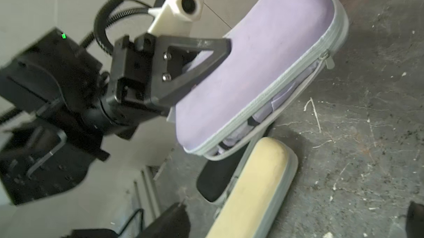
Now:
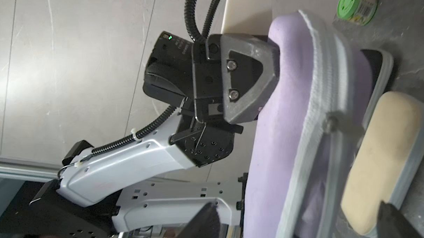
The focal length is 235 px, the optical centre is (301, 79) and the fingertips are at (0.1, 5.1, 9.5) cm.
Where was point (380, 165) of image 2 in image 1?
[249, 204]
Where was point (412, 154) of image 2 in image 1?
[277, 191]
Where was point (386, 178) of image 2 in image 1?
[252, 217]
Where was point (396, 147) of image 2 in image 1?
[265, 185]
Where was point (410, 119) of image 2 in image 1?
[279, 159]
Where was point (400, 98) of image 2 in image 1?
[273, 142]
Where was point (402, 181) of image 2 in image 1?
[266, 219]
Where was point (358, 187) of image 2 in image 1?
[225, 230]
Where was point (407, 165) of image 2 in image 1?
[272, 202]
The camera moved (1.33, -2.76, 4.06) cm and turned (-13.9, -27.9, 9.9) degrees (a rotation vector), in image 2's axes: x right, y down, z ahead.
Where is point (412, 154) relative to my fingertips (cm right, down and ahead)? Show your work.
Match in image 1: (277, 191)
Lens distortion: small, but non-square pixels can throw off triangulation
Estimated depth ≈ 26.6 cm
Right of the camera ≈ 12.7 cm
Down from the camera ≈ 7.9 cm
Offset = (right, down, depth) - fingertips = (12.7, 7.9, 26.6) - (0.1, 5.1, 9.5) = (12.6, 2.8, 17.1) cm
If I closed now, would that point be between the fingertips? no
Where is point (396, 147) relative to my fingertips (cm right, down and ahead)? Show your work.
Match in image 1: (265, 185)
Lens distortion: small, but non-square pixels can throw off triangulation
Estimated depth ≈ 27.3 cm
Right of the camera ≈ 11.1 cm
Down from the camera ≈ 7.4 cm
Offset = (right, down, depth) - fingertips = (11.1, 7.4, 27.3) - (0.1, 5.1, 9.5) = (11.0, 2.3, 17.8) cm
If I closed now, would that point be between the fingertips? no
